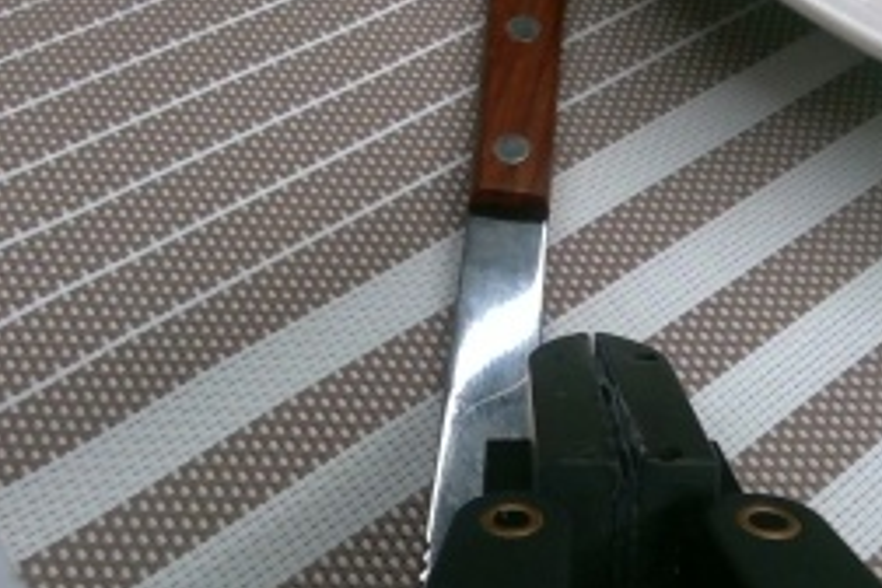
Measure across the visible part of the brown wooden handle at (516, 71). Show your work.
Actual size: about 1.3 cm
Opposite edges: (486, 69), (559, 76)
Apparent size = sqrt((559 - 486)^2 + (76 - 69)^2) = 73 px
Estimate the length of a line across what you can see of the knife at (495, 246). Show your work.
Actual size: about 1.2 cm
Opposite edges: (468, 243), (544, 252)
Apparent size = sqrt((544 - 468)^2 + (252 - 243)^2) = 77 px
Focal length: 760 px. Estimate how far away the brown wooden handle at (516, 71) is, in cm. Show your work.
Depth = focal length * actual size / apparent size = 760 * 1.3 / 73 = 13.5 cm
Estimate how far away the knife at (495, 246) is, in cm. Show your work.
Depth = focal length * actual size / apparent size = 760 * 1.2 / 77 = 11.8 cm
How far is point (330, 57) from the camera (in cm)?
14.1
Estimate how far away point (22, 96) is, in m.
0.13
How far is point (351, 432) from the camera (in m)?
0.11
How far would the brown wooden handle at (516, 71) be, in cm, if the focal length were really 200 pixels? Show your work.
Depth = focal length * actual size / apparent size = 200 * 1.3 / 73 = 3.6 cm
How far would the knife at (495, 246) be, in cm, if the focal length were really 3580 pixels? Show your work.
Depth = focal length * actual size / apparent size = 3580 * 1.2 / 77 = 55.8 cm
